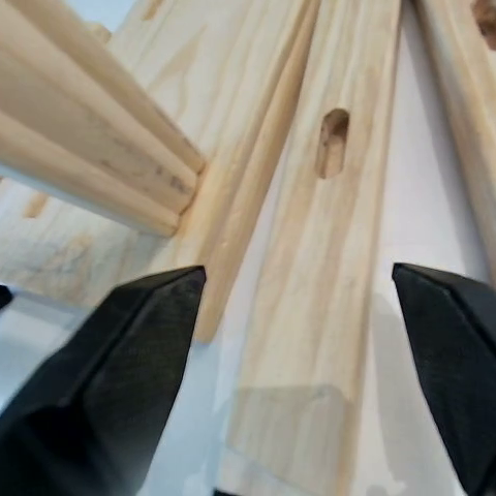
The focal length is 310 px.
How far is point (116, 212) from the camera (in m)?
0.113
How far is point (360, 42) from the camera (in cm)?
15.5
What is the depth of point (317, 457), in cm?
9.6
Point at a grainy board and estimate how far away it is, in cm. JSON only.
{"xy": [298, 395], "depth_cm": 10.4}
